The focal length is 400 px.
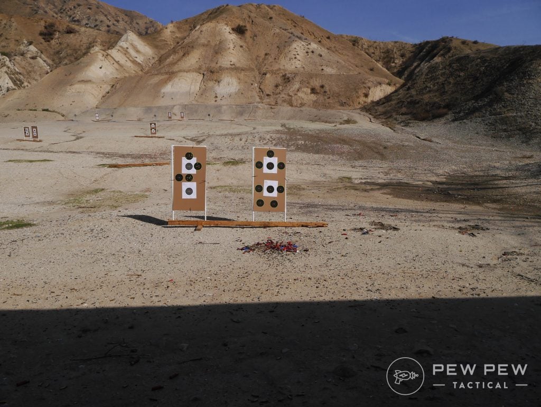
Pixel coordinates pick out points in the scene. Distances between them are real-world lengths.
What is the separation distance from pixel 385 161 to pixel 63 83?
46023 mm

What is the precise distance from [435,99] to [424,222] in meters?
32.3

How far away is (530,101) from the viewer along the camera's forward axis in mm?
27938

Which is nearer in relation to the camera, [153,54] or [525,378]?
[525,378]

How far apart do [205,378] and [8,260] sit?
15.3 feet

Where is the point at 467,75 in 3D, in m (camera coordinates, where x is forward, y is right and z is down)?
(38.34, 18.98, -12.25)

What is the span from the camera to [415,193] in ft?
41.2

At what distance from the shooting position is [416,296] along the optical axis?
4.94 metres

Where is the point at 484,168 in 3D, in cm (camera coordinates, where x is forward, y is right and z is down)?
(1692, 909, -150)

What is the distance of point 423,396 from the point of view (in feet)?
10.2

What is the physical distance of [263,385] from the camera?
3213 mm

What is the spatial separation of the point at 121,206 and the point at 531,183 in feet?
42.3

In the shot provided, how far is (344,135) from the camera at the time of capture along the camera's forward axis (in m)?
25.4

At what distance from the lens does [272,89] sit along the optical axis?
48.2 meters

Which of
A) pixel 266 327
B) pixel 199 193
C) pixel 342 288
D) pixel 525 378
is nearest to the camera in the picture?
pixel 525 378

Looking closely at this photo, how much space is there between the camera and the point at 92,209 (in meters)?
10.1

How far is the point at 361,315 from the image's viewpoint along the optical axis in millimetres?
4422

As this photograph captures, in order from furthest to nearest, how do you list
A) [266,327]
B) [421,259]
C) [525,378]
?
[421,259] → [266,327] → [525,378]

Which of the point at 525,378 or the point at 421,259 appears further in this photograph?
the point at 421,259

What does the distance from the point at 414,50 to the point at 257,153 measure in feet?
220

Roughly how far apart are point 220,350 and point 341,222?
5.48m

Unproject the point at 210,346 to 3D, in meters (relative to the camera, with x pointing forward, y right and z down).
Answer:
(3.81, -0.58, 1.36)

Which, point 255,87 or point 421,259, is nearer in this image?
point 421,259
